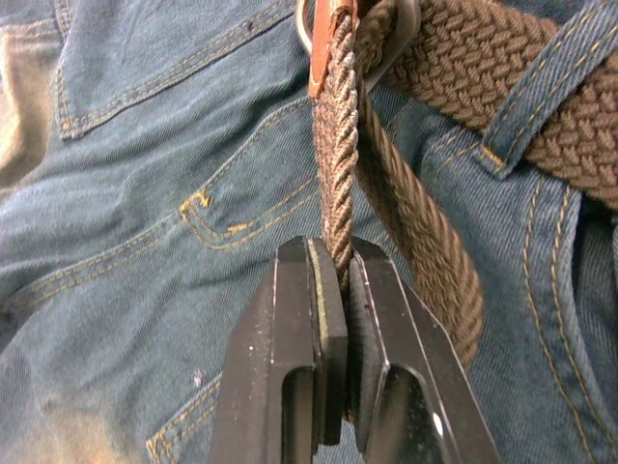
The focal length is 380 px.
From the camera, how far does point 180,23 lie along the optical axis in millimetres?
218

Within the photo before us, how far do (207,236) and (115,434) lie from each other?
10.8 centimetres

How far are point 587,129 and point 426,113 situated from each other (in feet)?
0.157

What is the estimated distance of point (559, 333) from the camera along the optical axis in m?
0.104

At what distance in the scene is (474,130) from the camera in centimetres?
11.9

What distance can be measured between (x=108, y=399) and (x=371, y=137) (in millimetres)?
186

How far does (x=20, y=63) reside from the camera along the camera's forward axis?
251 millimetres

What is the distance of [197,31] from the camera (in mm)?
212

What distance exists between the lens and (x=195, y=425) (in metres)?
0.170

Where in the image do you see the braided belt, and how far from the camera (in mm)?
(337, 146), 79 mm

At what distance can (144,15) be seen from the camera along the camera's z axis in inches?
9.08

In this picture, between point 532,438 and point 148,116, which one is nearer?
point 532,438

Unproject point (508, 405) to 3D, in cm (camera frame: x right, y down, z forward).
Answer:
(6.2, 5.4, 11.7)

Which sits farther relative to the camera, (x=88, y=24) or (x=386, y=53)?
(x=88, y=24)

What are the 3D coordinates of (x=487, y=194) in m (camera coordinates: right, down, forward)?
(0.054, -0.011, 0.115)

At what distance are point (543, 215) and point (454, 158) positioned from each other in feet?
0.104

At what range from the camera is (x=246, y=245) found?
0.564 feet

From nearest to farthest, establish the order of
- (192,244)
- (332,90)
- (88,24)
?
(332,90), (192,244), (88,24)
